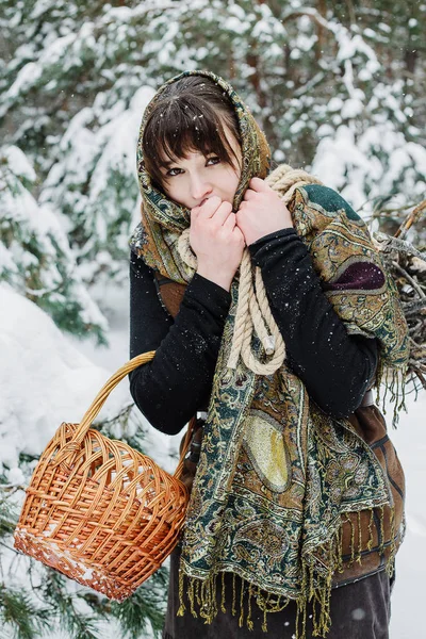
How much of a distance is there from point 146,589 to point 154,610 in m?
0.08

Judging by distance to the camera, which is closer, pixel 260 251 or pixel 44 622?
pixel 260 251

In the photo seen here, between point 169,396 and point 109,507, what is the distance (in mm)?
241

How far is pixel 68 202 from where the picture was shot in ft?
15.4

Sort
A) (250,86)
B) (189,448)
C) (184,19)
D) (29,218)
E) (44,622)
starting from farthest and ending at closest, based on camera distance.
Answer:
(250,86), (184,19), (29,218), (44,622), (189,448)

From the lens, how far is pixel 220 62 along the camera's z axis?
15.3 feet

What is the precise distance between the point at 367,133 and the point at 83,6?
105 inches

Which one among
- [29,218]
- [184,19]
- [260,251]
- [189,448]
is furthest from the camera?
[184,19]

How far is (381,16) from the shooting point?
16.7 ft

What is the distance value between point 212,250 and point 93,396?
1208mm

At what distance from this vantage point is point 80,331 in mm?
3408

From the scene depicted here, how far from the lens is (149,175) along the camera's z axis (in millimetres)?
1308

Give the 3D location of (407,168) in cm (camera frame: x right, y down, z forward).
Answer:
(133, -103, 422)

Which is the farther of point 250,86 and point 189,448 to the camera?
point 250,86

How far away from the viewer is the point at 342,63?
444 cm

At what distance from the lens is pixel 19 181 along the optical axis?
271 cm

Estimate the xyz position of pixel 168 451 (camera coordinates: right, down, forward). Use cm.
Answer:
(-17, 52, 241)

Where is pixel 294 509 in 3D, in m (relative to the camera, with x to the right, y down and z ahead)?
(0.15, 0.36, 1.15)

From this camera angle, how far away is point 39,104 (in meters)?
5.36

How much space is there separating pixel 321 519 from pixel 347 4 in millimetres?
4940

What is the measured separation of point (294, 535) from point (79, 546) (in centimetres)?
40

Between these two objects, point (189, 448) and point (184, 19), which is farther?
point (184, 19)

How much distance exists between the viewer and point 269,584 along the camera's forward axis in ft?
3.83
